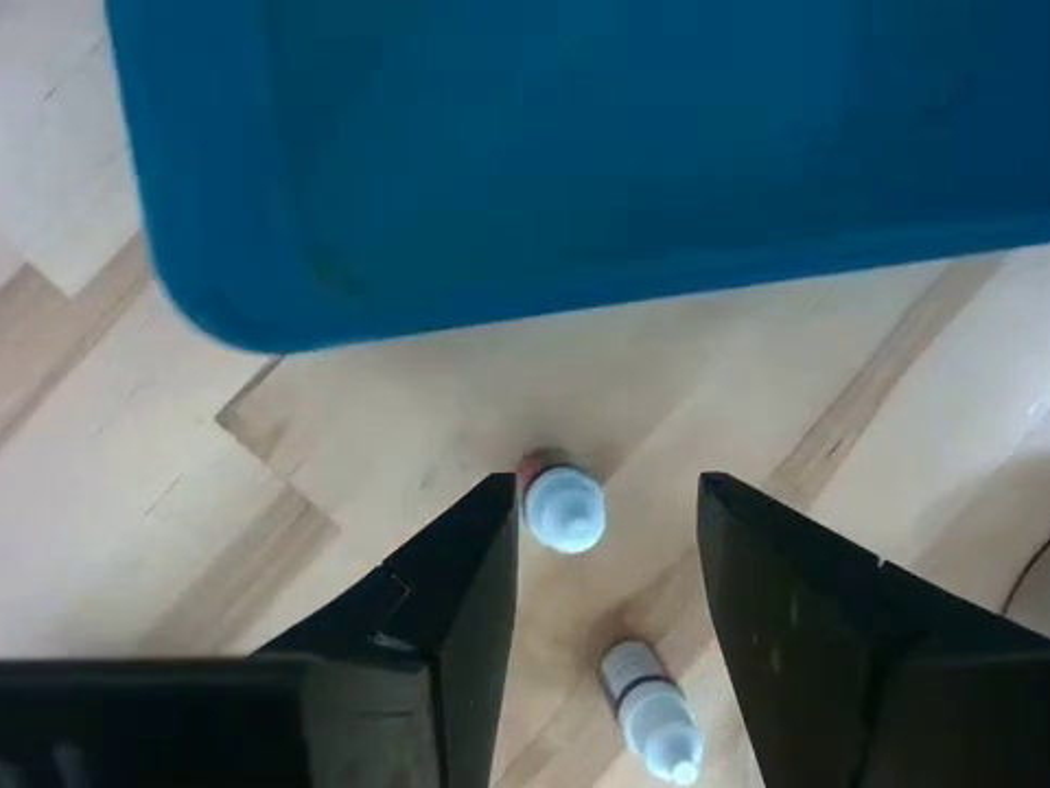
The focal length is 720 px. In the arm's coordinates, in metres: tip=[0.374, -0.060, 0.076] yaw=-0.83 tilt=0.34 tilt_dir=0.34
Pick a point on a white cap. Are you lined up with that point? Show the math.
White cap: at (565, 502)
Going straight down, the gripper lands at: (568, 463)
Gap right in the image ≈ -0.002 m
Gap up in the image ≈ -0.008 m
Image right, in the arm's axes = (cos(yaw), sin(yaw)) = (cos(-0.83), sin(-0.83)) = (0.675, -0.738)
Image up, in the arm's axes = (-sin(yaw), cos(yaw)) = (0.738, 0.675)
Move = gap right * image right + gap up * image up = -0.002 * (0.675, -0.738) + (-0.008) * (0.738, 0.675) = (-0.007, -0.004) m
Goal = tip + move = (0.374, -0.060) + (-0.007, -0.004) = (0.367, -0.064) m
Distance to move = sqrt((-0.007)^2 + (-0.004)^2) = 0.008 m
Lined up (within 0.02 m)? 0.008 < 0.02, so yes
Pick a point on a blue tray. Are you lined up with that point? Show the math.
Blue tray: at (429, 163)
Going straight down, the gripper lands at: (568, 463)
Gap right in the image ≈ -0.032 m
Gap up in the image ≈ 0.074 m
Image right, in the arm's axes = (cos(yaw), sin(yaw)) = (cos(-0.83), sin(-0.83)) = (0.675, -0.738)
Image up, in the arm's axes = (-sin(yaw), cos(yaw)) = (0.738, 0.675)
Move = gap right * image right + gap up * image up = -0.032 * (0.675, -0.738) + 0.074 * (0.738, 0.675) = (0.033, 0.074) m
Goal = tip + move = (0.374, -0.060) + (0.033, 0.074) = (0.407, 0.014) m
Distance to move = sqrt(0.033^2 + 0.074^2) = 0.081 m
Lined up (within 0.02 m)? 0.081 >= 0.02, so no
